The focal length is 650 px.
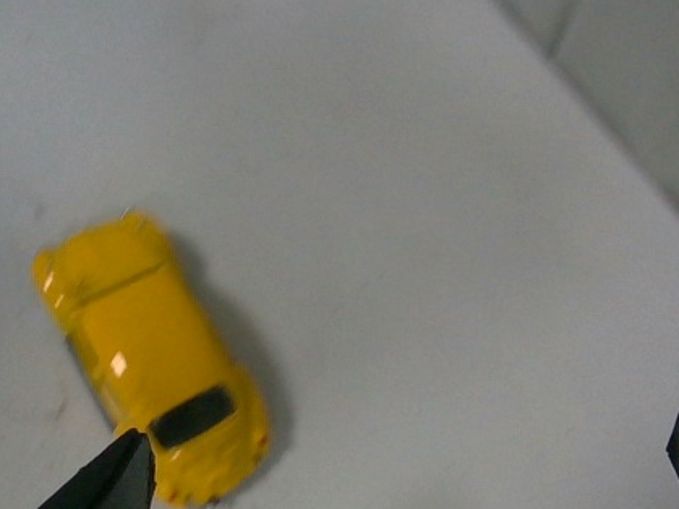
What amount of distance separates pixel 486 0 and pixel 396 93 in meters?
0.083

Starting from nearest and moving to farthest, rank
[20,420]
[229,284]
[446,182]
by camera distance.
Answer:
[20,420] → [229,284] → [446,182]

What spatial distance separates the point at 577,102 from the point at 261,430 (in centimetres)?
23.2

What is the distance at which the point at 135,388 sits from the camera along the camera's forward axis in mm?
188

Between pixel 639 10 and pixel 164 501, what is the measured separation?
0.850 ft

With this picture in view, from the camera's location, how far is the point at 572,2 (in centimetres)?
30.6

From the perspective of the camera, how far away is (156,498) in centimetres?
21.4

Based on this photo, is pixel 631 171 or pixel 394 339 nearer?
pixel 394 339

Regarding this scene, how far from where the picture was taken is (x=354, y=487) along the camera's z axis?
228mm

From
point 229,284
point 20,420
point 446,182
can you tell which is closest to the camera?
point 20,420

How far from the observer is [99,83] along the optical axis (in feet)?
0.997

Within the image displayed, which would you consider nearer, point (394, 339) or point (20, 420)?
point (20, 420)

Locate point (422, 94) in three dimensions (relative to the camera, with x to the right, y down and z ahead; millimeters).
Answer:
(42, -81, 334)

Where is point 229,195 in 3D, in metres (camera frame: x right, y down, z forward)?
(-0.048, -0.025, 0.282)

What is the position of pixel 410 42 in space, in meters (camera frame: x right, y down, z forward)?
(0.038, -0.113, 0.352)

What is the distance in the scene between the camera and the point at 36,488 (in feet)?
0.686

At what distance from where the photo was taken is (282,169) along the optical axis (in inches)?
11.58

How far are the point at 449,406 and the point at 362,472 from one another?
4.4 centimetres

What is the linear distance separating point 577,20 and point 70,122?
0.237 metres

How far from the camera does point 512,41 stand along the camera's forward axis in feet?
1.170

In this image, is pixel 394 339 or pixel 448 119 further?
pixel 448 119

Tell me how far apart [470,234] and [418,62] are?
0.107 metres

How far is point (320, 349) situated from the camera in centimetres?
25.3
